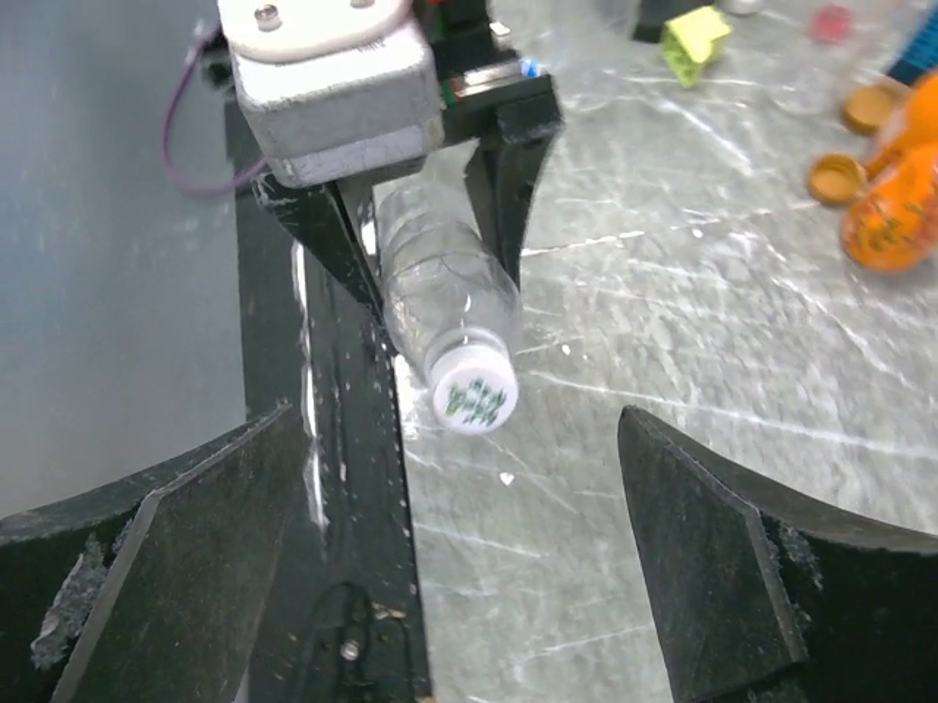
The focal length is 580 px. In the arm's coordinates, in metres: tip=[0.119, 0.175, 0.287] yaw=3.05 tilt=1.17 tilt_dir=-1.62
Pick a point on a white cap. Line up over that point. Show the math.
White cap: at (474, 381)
Going straight down, the gripper lands at: (513, 484)
Gap right in the picture: about -0.001 m
Gap up in the picture: about 0.019 m
Picture right, in the arm's axes = (cos(yaw), sin(yaw)) = (cos(3.05), sin(3.05)) = (-0.996, 0.091)
Picture up, in the arm's axes = (-sin(yaw), cos(yaw)) = (-0.091, -0.996)
Move = gap right * picture right + gap up * picture up = -0.001 * (-0.996, 0.091) + 0.019 * (-0.091, -0.996) = (-0.001, -0.019) m
Goal = tip + move = (0.119, 0.175) + (-0.001, -0.019) = (0.118, 0.156) m
Length of the move = sqrt((-0.001)^2 + (-0.019)^2) = 0.019 m
Lined up before the move (within 0.02 m)? 0.019 < 0.02, so yes
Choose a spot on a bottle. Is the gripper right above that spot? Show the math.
Bottle: at (450, 296)
Going straight down, the gripper lands at: (513, 484)
Gap right in the picture: about -0.012 m
Gap up in the picture: about 0.058 m
Picture right, in the arm's axes = (cos(yaw), sin(yaw)) = (cos(3.05), sin(3.05)) = (-0.996, 0.091)
Picture up, in the arm's axes = (-sin(yaw), cos(yaw)) = (-0.091, -0.996)
Move = gap right * picture right + gap up * picture up = -0.012 * (-0.996, 0.091) + 0.058 * (-0.091, -0.996) = (0.007, -0.059) m
Goal = tip + move = (0.119, 0.175) + (0.007, -0.059) = (0.126, 0.116) m
Length of the move = sqrt(0.007^2 + (-0.059)^2) = 0.059 m
Lined up (within 0.02 m)? 0.059 >= 0.02, so no
